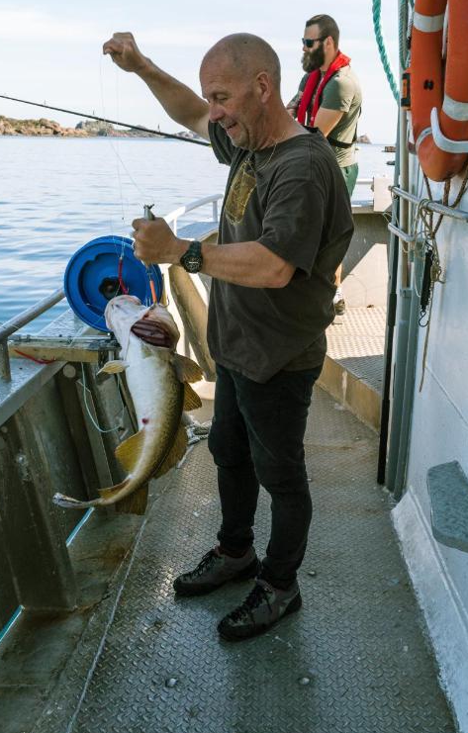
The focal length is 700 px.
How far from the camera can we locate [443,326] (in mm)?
2876

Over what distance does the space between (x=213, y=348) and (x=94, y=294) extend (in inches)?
35.0

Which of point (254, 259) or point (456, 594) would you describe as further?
point (456, 594)

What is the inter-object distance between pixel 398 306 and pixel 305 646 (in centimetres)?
179

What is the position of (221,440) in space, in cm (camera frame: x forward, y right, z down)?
(305, -6, 32)

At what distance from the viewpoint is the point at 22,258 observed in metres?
14.4

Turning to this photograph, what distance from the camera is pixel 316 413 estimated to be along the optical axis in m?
5.18

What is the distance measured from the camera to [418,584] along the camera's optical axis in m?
3.10

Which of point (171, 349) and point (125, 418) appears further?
point (125, 418)

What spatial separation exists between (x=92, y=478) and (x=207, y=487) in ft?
2.17

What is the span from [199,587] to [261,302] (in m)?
1.38

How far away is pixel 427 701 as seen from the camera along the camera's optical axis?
2.54 m

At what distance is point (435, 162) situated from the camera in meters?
2.50

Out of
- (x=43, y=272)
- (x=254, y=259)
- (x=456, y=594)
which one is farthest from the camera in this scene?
(x=43, y=272)

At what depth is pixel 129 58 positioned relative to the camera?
3110 mm

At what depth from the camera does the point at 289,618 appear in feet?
9.84

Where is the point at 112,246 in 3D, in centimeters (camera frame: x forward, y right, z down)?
(334, -58, -58)

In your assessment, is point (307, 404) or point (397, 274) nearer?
point (307, 404)

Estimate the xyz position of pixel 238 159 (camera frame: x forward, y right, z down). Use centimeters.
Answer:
(279, 2, -83)

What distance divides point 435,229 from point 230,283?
2.96 feet

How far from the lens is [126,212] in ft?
58.3

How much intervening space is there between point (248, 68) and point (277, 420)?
128 cm

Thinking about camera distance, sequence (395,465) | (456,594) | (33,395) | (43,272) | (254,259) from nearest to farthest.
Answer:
(254,259), (456,594), (33,395), (395,465), (43,272)
